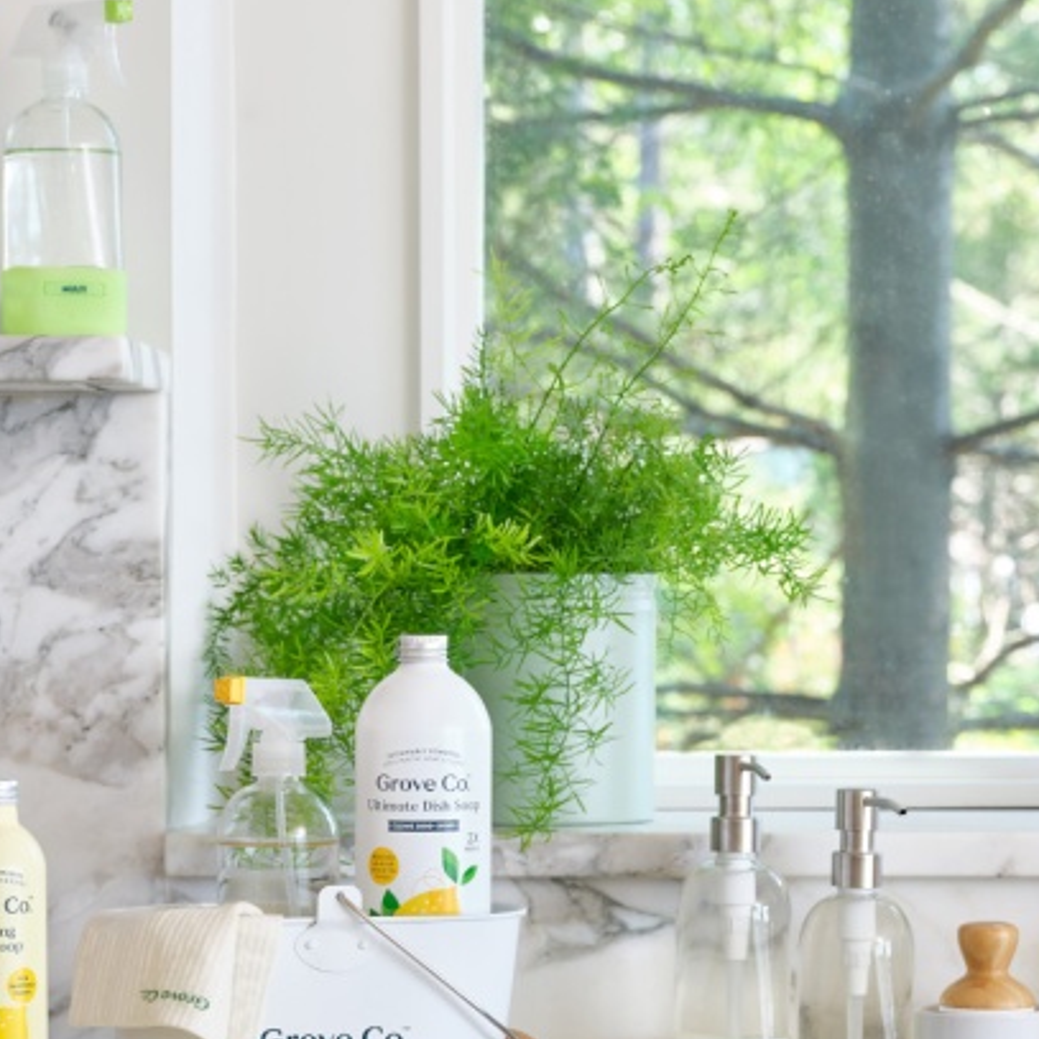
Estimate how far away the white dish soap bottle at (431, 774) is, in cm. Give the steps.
Opposite edges: (424, 635), (422, 916)
True size ≈ 18.4 cm
Size in the image = √((424 - 422)² + (916 - 635)²) = 281 px
Focal length ≈ 2630 px
Distance = focal length × true size / size in the image = 2630 × 18.4 / 281 = 172.2 cm
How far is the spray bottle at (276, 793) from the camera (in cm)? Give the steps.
Opposite edges: (279, 678), (278, 915)
True size ≈ 15.8 cm
Size in the image = √((279 - 278)² + (915 - 678)²) = 237 px
Distance = focal length × true size / size in the image = 2630 × 15.8 / 237 = 175.3 cm
